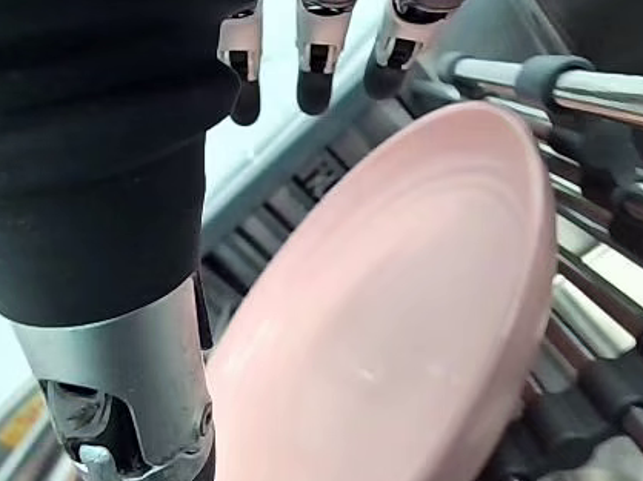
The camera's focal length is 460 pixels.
1. What is the true 3D distance from pixel column 99, row 371 to pixel column 43, row 369 (metres)? Round it. Number only.
0.01
2. How much is the distance from pixel column 143, row 437 to pixel column 131, row 211 (metres)? Round it. Number only.
0.04
3. Where along the depth axis is pixel column 426, row 22, counting from the camera (metres)? Round it. Number only.
0.13
4. Tell me the distance from the viewpoint to pixel column 43, row 369. Answer in metres. Round it. Number only.
0.06
